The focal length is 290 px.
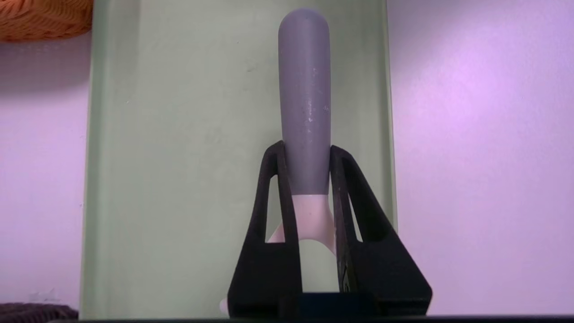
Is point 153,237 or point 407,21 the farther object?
point 153,237

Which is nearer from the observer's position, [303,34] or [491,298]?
[303,34]

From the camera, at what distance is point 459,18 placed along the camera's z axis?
221mm

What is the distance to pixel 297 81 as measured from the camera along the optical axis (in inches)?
4.64

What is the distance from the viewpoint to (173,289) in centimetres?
24.9

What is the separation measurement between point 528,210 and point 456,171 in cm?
5.3

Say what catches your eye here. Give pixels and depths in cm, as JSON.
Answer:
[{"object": "white Y-shaped peeler", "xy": [309, 210], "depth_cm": 11.8}, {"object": "handle", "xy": [305, 89], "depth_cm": 11.8}]

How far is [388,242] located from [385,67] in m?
0.18

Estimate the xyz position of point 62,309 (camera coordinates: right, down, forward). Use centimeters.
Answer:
(-20.5, 13.3, 26.1)

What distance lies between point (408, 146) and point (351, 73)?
0.07 m

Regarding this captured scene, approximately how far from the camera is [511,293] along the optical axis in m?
0.20

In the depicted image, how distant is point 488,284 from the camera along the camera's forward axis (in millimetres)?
203

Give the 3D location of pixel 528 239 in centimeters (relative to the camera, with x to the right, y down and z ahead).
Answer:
(17.0, 5.3, 20.1)

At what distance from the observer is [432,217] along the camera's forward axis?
21.4 centimetres

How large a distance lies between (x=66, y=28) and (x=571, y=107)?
0.42m

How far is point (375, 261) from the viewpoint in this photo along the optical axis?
7.2cm

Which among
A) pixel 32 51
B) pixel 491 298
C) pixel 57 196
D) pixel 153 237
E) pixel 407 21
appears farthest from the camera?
pixel 32 51

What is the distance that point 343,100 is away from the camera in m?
0.23
